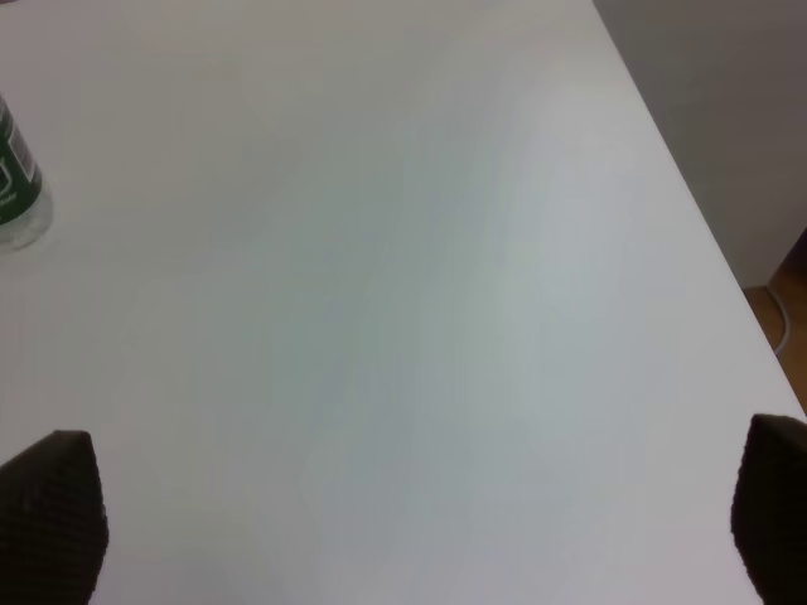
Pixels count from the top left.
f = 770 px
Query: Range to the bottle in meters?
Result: 0.408
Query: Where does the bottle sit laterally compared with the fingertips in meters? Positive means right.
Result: -0.192
